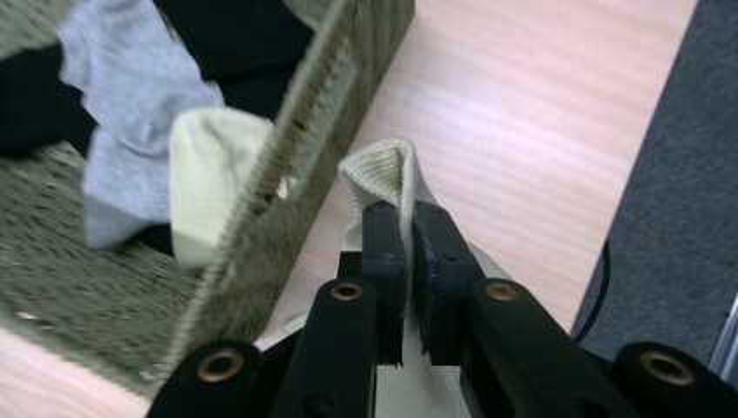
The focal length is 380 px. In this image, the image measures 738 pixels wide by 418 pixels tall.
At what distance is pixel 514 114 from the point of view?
0.258 m

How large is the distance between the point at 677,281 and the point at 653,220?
14.4 centimetres

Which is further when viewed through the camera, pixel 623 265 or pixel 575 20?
pixel 623 265

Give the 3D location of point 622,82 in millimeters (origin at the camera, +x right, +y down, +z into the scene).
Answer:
(173, -86, 256)

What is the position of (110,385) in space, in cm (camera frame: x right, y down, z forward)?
(-17.8, 12.2, 25.9)

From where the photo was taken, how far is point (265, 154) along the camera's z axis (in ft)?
0.470

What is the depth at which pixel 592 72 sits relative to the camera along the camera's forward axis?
0.845ft

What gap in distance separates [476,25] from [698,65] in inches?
37.50

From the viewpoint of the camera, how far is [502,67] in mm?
262

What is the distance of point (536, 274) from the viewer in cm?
24.7

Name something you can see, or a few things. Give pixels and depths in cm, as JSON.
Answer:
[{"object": "beige sock", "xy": [383, 180], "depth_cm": 14.1}]

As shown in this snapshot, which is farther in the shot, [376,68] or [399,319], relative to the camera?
[376,68]

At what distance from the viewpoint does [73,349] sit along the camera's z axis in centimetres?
14.1

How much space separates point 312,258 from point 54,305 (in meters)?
0.137

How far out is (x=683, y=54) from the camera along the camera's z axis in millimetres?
886

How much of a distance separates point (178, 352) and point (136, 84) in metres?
0.194

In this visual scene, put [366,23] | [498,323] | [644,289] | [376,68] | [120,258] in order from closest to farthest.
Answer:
[498,323]
[366,23]
[376,68]
[120,258]
[644,289]

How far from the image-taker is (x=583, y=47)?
0.852 ft
